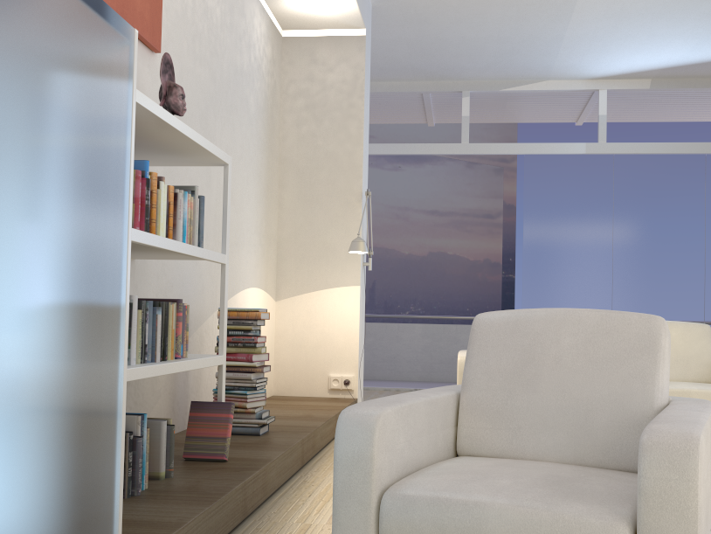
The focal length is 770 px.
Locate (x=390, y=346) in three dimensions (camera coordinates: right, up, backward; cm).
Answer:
(45, -103, -1001)

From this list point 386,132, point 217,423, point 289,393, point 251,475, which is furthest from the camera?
point 386,132

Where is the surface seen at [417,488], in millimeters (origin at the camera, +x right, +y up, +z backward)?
(162, -574, -1984)

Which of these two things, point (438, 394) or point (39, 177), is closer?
point (39, 177)

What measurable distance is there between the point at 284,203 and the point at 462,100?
336 cm

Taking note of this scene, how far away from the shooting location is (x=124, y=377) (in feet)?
6.60

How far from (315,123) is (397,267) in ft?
26.4

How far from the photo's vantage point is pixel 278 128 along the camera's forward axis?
6.51 metres

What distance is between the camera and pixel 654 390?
7.39 feet

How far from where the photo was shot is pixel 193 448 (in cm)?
345

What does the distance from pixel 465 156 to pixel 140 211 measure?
1365 cm

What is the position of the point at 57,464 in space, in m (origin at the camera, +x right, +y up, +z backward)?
(-0.65, -0.43, -1.68)

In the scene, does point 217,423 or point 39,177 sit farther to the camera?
point 217,423

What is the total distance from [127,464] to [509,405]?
1.35 metres

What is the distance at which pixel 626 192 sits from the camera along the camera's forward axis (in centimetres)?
868

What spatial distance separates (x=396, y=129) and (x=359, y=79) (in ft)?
28.3

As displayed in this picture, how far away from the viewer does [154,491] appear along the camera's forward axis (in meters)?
2.82

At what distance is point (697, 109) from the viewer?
957cm

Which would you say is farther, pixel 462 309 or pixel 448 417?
pixel 462 309

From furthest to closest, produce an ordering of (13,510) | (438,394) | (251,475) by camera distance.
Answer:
(251,475)
(438,394)
(13,510)

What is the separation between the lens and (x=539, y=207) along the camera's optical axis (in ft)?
28.9

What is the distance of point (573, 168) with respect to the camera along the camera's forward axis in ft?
28.8

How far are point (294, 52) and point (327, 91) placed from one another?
44 cm
